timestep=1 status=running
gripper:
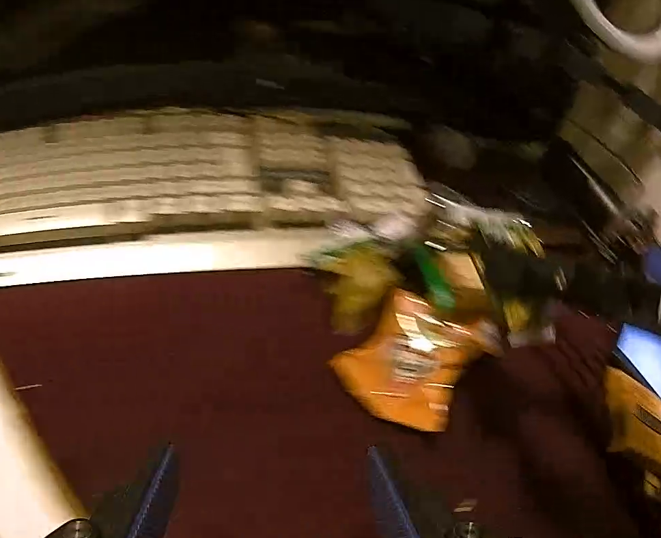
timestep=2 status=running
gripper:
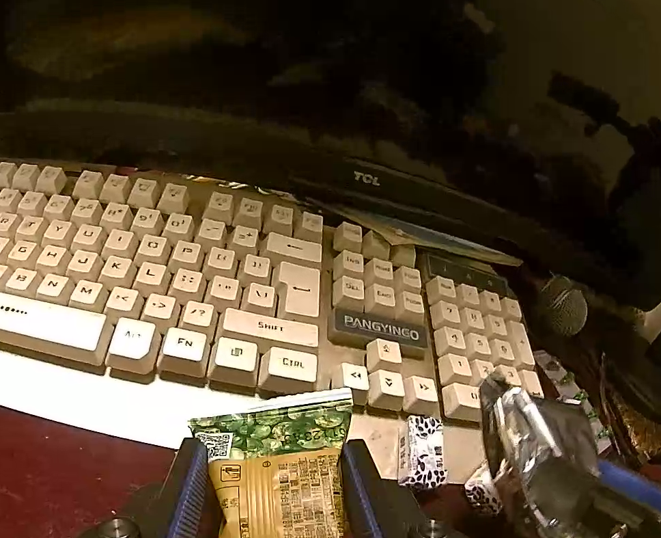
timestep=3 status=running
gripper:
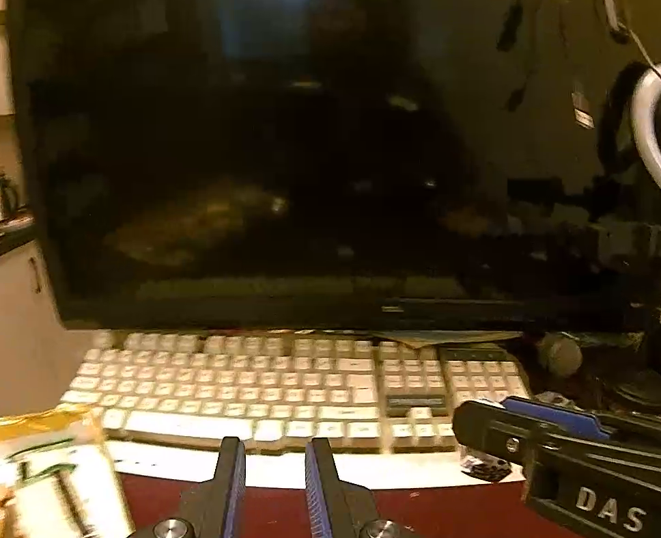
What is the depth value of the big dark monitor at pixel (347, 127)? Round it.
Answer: 35cm
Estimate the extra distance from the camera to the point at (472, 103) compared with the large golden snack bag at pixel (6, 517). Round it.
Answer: 18cm
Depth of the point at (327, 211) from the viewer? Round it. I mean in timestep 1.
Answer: 30cm
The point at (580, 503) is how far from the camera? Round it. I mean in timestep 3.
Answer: 8cm
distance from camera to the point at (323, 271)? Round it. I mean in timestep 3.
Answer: 40cm
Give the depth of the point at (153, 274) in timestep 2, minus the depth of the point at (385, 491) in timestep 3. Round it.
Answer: -8cm
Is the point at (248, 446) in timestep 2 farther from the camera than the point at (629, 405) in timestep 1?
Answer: no
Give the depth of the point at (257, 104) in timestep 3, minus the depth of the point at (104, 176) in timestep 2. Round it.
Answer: 9cm
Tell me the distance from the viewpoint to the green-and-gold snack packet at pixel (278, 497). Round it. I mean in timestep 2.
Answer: 10cm
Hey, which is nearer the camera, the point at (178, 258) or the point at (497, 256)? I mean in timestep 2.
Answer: the point at (178, 258)
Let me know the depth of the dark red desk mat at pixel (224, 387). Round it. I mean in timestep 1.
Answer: 20cm
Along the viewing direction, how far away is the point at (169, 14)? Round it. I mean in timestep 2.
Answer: 19cm
